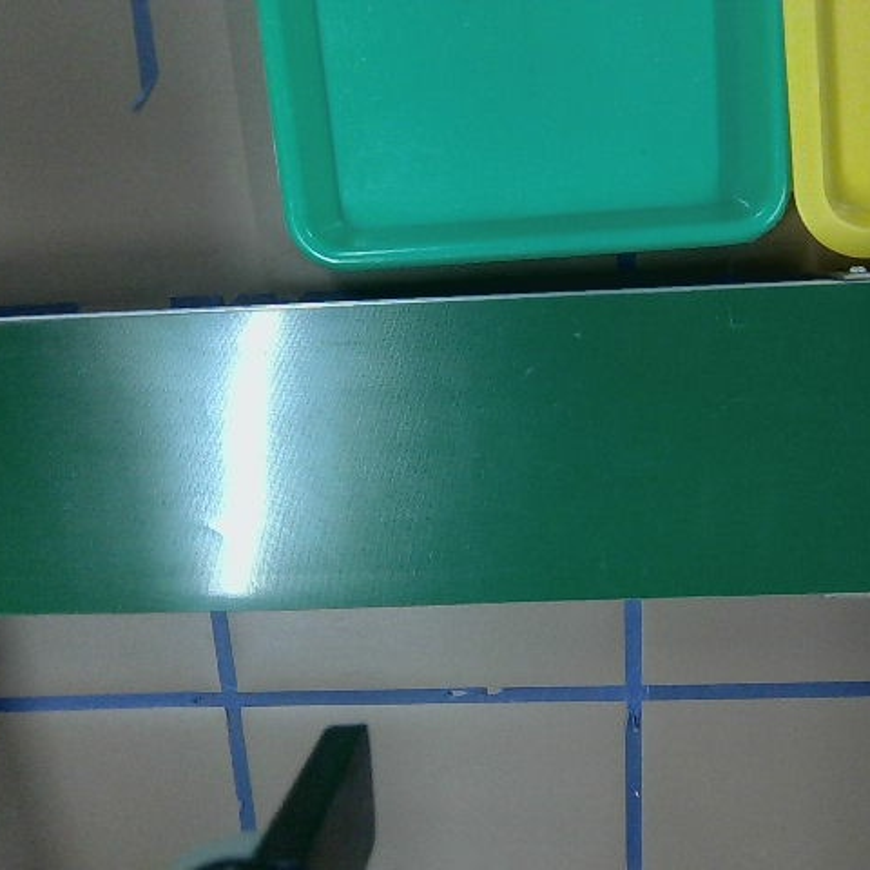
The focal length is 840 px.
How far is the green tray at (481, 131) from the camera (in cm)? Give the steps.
Physical size ≈ 25.0 cm
Opposite edges: (276, 134), (787, 134)
Size in pixels = 787 − 276 = 511 px
Distance = focal length × physical size ÷ size in pixels = 840 × 25.0 ÷ 511 = 41.1 cm
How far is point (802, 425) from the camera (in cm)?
39.2
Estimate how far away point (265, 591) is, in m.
0.422
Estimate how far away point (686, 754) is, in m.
0.511
